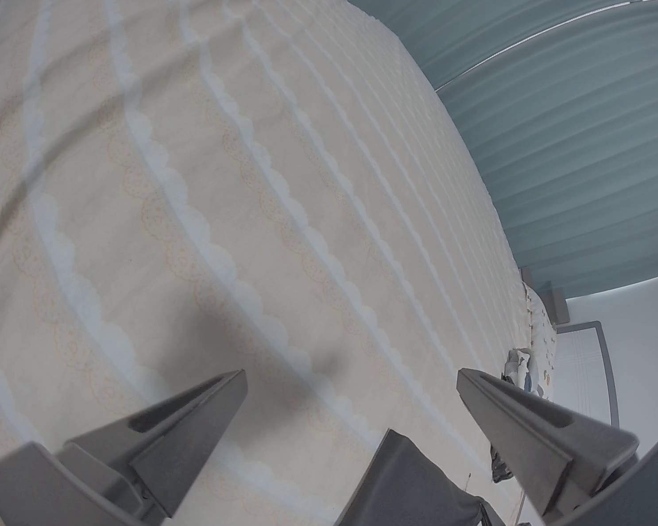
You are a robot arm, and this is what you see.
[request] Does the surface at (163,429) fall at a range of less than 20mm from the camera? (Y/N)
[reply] N.
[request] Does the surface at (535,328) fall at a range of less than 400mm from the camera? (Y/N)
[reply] N.
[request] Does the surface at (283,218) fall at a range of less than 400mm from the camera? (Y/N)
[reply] Y.
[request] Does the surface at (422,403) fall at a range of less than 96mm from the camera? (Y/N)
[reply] N.
